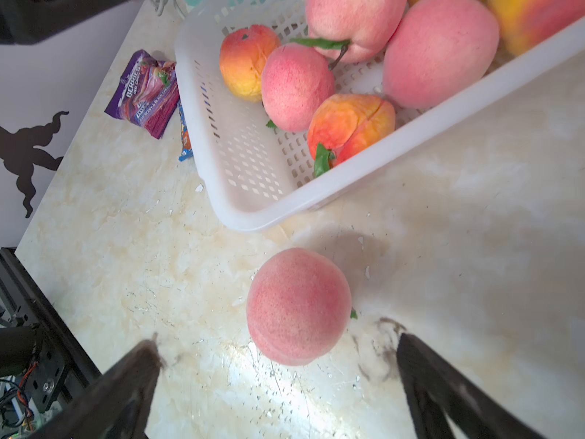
> Suppose we store range-from-camera for the wrinkled orange peach at x=249, y=44 and the wrinkled orange-red peach at x=530, y=19. Which gets the maximum of the two ranges, the wrinkled orange-red peach at x=530, y=19 or the wrinkled orange peach at x=249, y=44?
the wrinkled orange peach
> When laying out callouts, which side of the wrinkled orange-red peach at x=530, y=19, left or right, is nearer the gripper?
left
> Of the large pink peach at x=298, y=302 and the wrinkled orange-red peach at x=530, y=19, how many sit further right in the photo than the wrinkled orange-red peach at x=530, y=19: none or one?
none
